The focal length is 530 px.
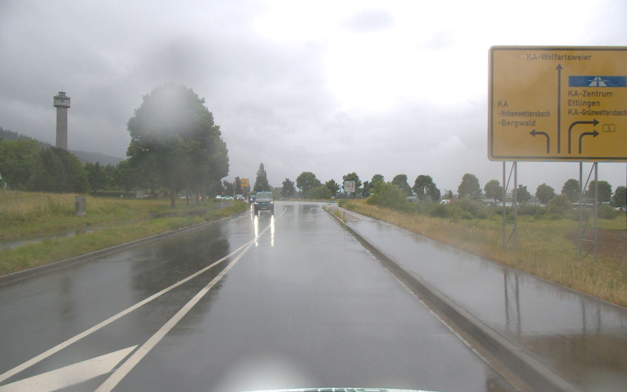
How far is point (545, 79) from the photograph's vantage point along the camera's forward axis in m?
13.0

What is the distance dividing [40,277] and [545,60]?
12.8 m

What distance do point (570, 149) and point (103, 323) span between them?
1125 centimetres

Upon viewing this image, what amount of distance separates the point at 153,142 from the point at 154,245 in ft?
93.4

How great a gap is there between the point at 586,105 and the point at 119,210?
27246 millimetres

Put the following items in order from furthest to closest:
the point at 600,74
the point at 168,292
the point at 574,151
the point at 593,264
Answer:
the point at 574,151
the point at 600,74
the point at 593,264
the point at 168,292

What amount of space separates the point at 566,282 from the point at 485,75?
6.41 m

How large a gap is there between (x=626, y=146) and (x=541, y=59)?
316 centimetres

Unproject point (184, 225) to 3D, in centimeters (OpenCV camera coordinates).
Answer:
(-637, 150, 2511)

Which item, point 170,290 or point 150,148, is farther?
point 150,148

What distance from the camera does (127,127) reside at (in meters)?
49.3

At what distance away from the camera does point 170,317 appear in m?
6.56

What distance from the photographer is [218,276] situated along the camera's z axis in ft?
32.6

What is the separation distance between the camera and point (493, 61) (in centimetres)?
1299

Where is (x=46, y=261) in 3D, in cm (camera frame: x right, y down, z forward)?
(-629, 151, 1219)

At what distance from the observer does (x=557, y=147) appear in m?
12.9

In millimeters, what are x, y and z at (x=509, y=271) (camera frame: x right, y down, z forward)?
(3729, 1474, 10318)

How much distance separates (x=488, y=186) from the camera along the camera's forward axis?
1322 centimetres

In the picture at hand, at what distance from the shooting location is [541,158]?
42.4ft

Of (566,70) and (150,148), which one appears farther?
(150,148)

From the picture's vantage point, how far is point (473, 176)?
1331cm

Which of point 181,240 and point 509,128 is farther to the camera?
point 181,240

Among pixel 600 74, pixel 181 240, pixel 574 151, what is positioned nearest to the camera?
pixel 600 74
